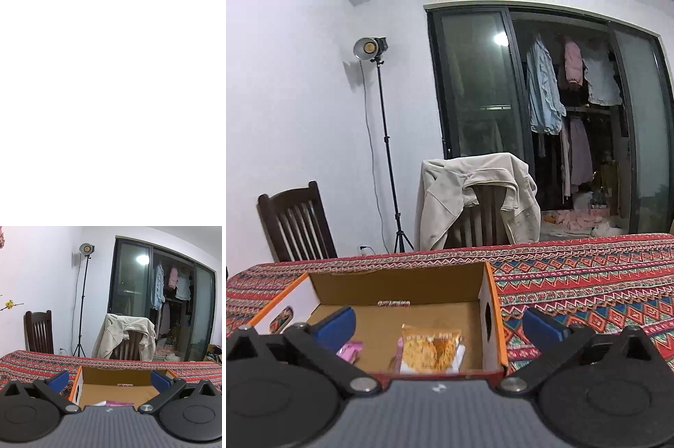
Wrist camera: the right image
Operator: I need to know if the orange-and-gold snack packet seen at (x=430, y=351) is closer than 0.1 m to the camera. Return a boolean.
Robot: False
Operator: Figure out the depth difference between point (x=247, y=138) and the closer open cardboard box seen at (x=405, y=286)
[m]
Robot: About 0.29 m.
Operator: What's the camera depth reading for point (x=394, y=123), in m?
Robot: About 1.73 m.
